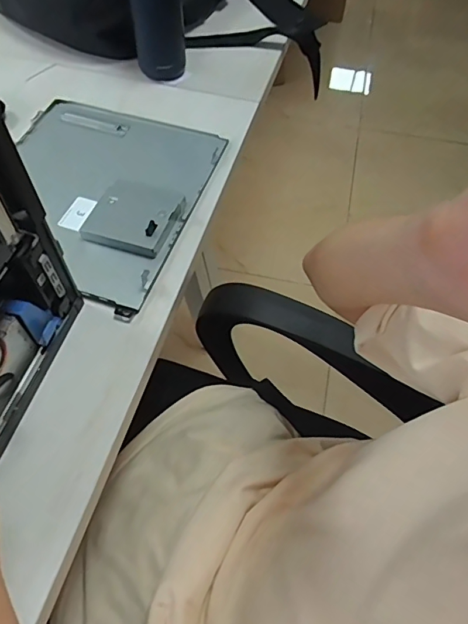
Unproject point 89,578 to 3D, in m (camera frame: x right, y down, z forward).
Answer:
(-0.144, 0.264, 0.463)

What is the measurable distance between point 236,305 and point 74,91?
417mm

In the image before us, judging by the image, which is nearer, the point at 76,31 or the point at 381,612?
the point at 381,612

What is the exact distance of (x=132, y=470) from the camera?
1.686ft

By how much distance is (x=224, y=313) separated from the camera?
0.609 meters

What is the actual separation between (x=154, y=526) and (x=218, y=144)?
473 mm

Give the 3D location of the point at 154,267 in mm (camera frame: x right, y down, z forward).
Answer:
(-90, -50, 522)

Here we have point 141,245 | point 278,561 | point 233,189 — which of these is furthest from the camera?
point 233,189

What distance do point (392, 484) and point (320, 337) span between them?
250mm

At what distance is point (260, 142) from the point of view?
1766 millimetres

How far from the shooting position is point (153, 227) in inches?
20.74

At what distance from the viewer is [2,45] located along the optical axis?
2.505 feet

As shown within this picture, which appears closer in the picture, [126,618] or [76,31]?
[126,618]

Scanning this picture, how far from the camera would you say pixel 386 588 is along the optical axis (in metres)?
0.305

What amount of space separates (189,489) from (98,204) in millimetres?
342

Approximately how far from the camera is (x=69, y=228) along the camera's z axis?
0.553 metres

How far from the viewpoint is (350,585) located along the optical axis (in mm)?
333

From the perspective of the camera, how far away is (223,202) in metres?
1.688

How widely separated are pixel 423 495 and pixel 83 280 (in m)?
0.398

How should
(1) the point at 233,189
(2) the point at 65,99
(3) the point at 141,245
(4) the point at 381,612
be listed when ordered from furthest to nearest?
(1) the point at 233,189
(2) the point at 65,99
(3) the point at 141,245
(4) the point at 381,612

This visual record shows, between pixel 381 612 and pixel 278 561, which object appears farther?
pixel 278 561

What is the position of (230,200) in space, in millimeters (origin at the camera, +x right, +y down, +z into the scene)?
(-12, -405, 1690)

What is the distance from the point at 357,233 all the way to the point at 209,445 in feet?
1.011
